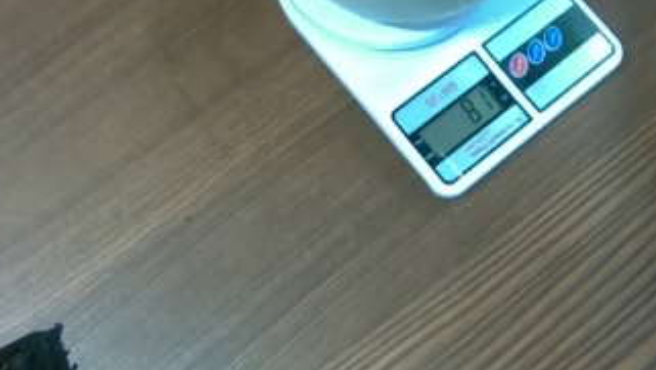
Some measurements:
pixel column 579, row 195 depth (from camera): 38.6 centimeters
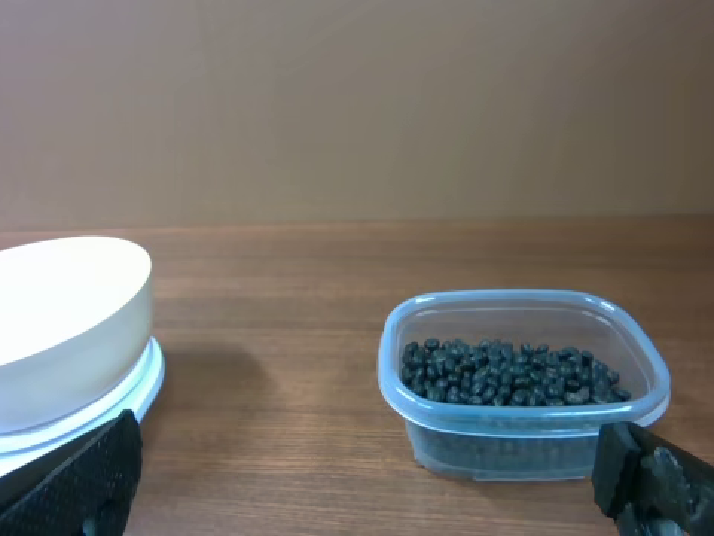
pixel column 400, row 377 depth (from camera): 29.6 centimeters
